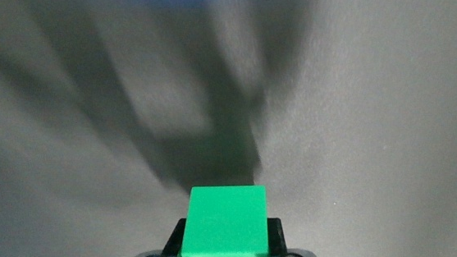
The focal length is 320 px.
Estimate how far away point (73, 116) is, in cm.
13.5
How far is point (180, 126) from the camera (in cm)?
14.3
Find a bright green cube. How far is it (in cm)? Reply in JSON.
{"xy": [226, 238], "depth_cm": 13.3}
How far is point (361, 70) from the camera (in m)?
0.130
